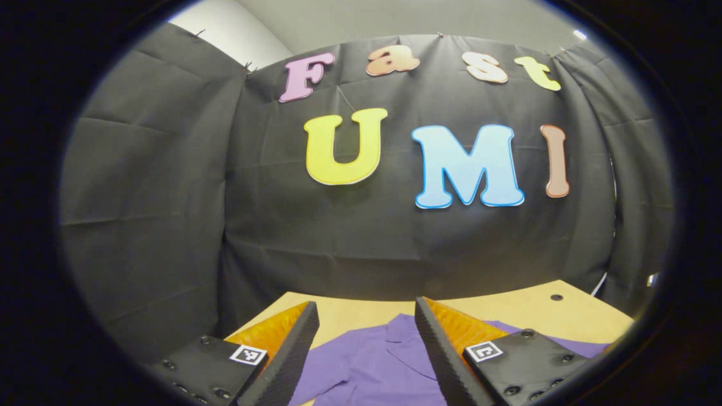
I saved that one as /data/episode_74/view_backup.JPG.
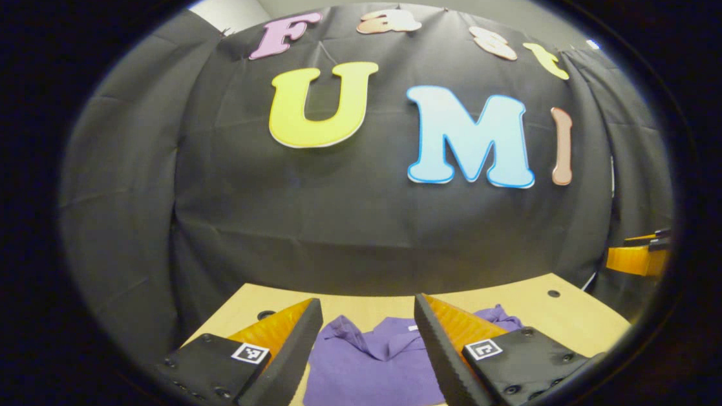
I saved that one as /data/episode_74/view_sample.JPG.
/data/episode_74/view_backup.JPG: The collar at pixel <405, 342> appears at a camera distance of 41.7cm.
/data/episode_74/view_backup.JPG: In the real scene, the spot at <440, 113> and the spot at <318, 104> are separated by 59.4cm, point to point.
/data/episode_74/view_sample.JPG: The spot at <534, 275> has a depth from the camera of 55.3cm.
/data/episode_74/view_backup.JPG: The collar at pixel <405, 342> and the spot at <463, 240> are 43.2cm apart.
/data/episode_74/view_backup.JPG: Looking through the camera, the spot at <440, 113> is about 72.5cm away.
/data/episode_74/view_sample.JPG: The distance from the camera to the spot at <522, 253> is 53.9cm.
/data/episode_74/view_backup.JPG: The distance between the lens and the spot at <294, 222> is 84.7cm.
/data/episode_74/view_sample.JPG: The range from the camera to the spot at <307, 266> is 60.3cm.
